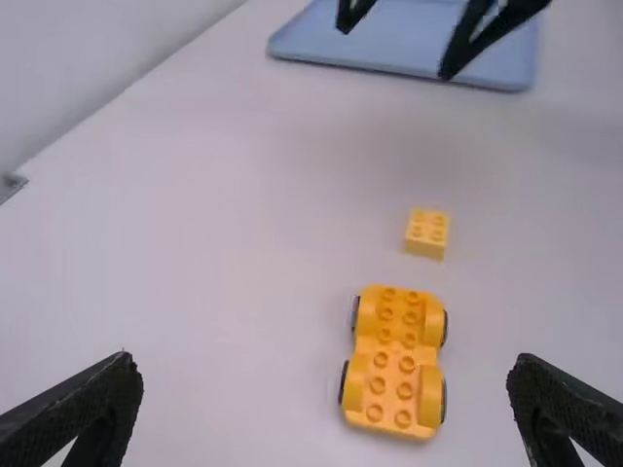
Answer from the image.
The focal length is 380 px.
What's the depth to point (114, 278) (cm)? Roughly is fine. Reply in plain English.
The range from the camera to point (114, 278) is 31 cm.
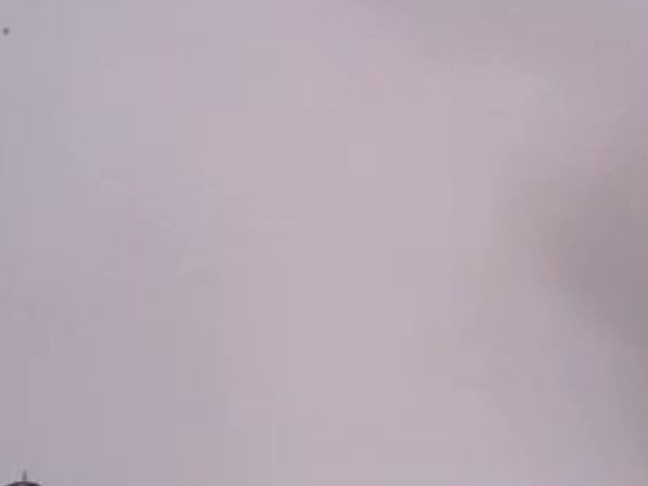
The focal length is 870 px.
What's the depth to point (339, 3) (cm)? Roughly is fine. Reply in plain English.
The range from the camera to point (339, 3) is 41 cm.
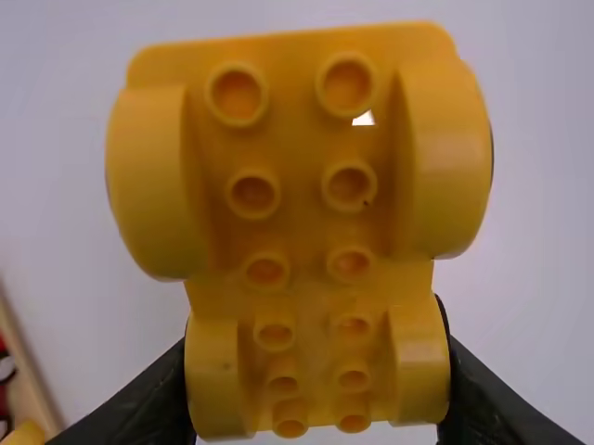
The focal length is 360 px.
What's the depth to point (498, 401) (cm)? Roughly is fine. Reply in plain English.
The range from the camera to point (498, 401) is 6 cm.
